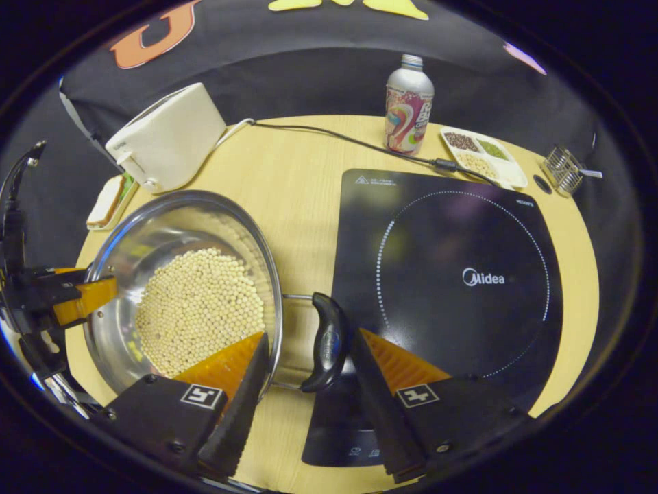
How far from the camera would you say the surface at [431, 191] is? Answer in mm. It's about 228 millimeters away.
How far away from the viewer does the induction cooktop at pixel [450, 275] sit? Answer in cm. Looks like 18.0 centimeters.
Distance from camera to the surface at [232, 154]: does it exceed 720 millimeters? no
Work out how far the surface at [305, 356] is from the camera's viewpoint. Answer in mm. 189 millimeters, roughly.
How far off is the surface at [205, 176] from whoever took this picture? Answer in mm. Its depth is about 339 millimeters.
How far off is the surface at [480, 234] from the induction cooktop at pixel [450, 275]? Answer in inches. Approximately 2.6 inches.
